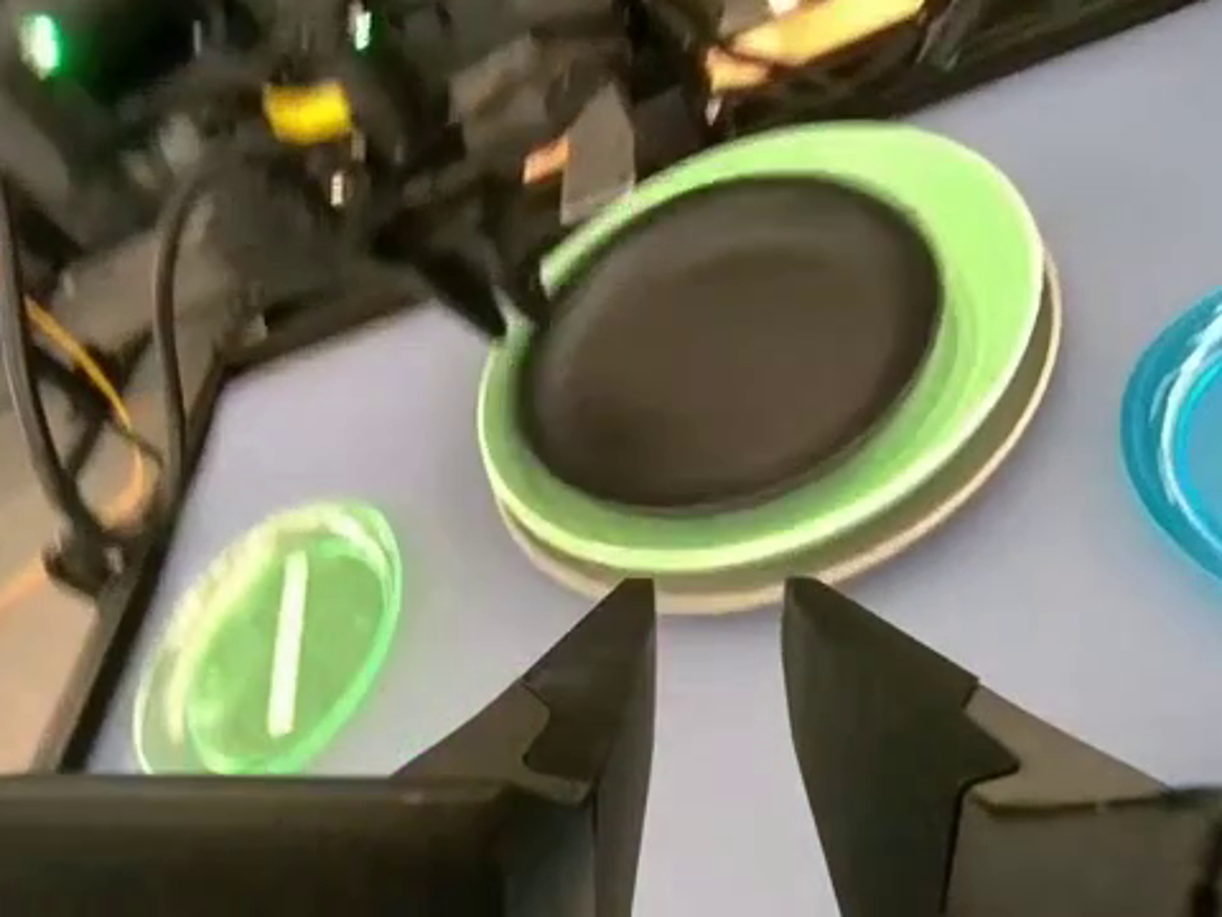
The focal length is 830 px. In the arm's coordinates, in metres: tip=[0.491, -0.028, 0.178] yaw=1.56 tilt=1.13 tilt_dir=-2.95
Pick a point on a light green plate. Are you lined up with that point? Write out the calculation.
Light green plate: pixel (976, 243)
Spot straight below the gripper: below the picture
Gap right in the picture: about 0.080 m
Gap up in the picture: about 0.235 m
Picture right, in the arm's axes = (cos(yaw), sin(yaw)) = (cos(1.56), sin(1.56)) = (0.011, 1.000)
Picture up, in the arm's axes = (-sin(yaw), cos(yaw)) = (-1.000, 0.011)
Move = gap right * picture right + gap up * picture up = 0.080 * (0.011, 1.000) + 0.235 * (-1.000, 0.011) = (-0.234, 0.083) m
Goal = tip + move = (0.491, -0.028) + (-0.234, 0.083) = (0.257, 0.055) m
Length of the move = sqrt((-0.234)^2 + 0.083^2) = 0.248 m
Lined up (within 0.02 m)? 0.248 >= 0.02, so no
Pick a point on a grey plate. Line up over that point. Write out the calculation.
Grey plate: pixel (935, 510)
Spot straight below the gripper: below the picture
Gap right in the picture: about 0.035 m
Gap up in the picture: about 0.123 m
Picture right, in the arm's axes = (cos(yaw), sin(yaw)) = (cos(1.56), sin(1.56)) = (0.011, 1.000)
Picture up, in the arm's axes = (-sin(yaw), cos(yaw)) = (-1.000, 0.011)
Move = gap right * picture right + gap up * picture up = 0.035 * (0.011, 1.000) + 0.123 * (-1.000, 0.011) = (-0.123, 0.036) m
Goal = tip + move = (0.491, -0.028) + (-0.123, 0.036) = (0.368, 0.008) m
Length of the move = sqrt((-0.123)^2 + 0.036^2) = 0.128 m
Lined up before moving (within 0.02 m)? 0.128 >= 0.02, so no
